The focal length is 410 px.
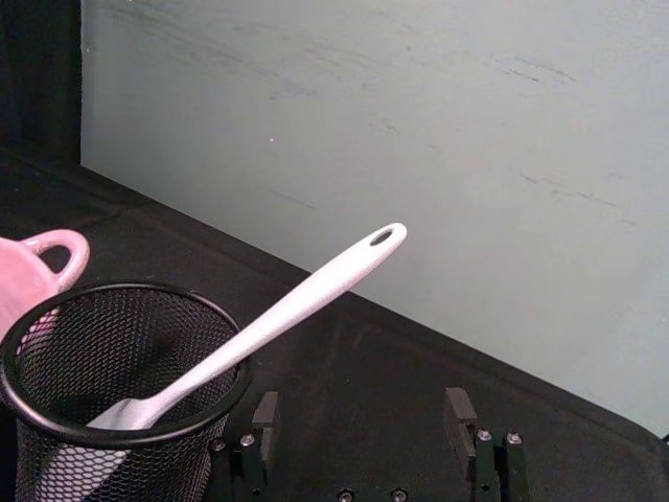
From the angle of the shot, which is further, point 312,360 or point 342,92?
point 342,92

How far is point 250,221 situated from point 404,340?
496 millimetres

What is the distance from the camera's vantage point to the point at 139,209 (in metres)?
0.449

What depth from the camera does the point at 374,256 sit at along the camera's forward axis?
16.3 centimetres

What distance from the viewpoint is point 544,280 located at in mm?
680

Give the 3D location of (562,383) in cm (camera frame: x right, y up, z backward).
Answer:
(41.3, -23.8, -73.7)

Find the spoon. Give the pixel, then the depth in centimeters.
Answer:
(303, 298), 16.2 centimeters

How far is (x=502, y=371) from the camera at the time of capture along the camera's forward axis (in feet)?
1.310

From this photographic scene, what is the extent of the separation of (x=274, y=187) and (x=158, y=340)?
1.922ft

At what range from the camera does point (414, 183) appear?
0.687 metres

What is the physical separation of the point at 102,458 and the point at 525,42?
66.0 centimetres

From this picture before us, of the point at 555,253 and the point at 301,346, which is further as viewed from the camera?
the point at 555,253

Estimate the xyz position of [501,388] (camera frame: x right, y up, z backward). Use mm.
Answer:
(154, -127, -378)

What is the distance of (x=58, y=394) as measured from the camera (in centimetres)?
18.8

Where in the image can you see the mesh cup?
(115, 387)

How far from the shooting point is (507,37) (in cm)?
57.3

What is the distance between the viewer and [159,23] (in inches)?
28.44

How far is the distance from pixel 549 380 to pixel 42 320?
79.6cm

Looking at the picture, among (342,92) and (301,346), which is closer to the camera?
(301,346)
